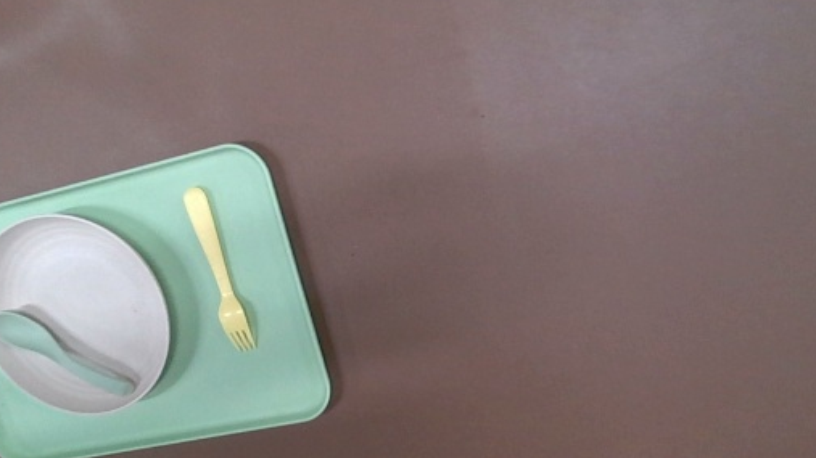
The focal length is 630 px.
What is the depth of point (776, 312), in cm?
52.4
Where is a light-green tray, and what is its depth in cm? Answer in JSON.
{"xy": [214, 388], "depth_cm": 60.7}
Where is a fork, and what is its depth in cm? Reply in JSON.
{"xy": [197, 203], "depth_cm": 55.7}
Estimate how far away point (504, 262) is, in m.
0.54
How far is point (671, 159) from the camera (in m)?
0.50
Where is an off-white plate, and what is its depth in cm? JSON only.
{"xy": [61, 270], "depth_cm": 59.0}
